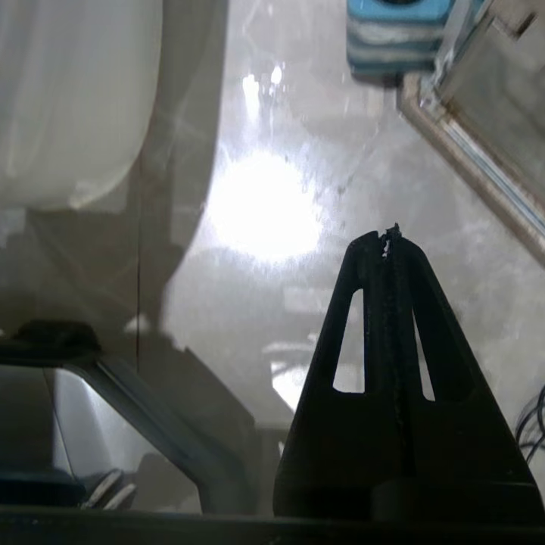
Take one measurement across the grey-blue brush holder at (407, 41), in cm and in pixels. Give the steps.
Actual size ≈ 9.9 cm
Endpoints: (347, 41), (442, 41)
Apparent size = 442 − 347 = 95 px
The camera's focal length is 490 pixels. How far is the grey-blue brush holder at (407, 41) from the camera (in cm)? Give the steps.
Depth = focal length × actual size ÷ apparent size = 490 × 9.9 ÷ 95 = 51.1 cm
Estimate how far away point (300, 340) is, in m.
0.625
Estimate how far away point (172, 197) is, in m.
0.610
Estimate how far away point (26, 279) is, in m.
0.653
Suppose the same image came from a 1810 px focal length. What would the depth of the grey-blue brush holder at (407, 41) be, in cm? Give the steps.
Depth = focal length × actual size ÷ apparent size = 1810 × 9.9 ÷ 95 = 188.6 cm
